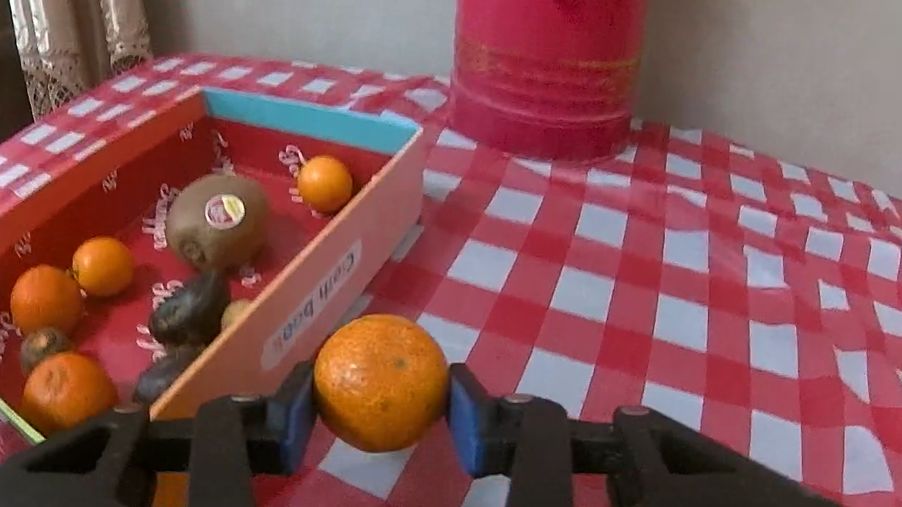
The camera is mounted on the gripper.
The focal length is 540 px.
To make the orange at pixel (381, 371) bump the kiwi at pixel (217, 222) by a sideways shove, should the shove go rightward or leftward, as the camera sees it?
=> leftward
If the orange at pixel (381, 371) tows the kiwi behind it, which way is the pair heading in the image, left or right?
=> right
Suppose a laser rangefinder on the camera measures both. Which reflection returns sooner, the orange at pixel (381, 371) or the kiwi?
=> the orange
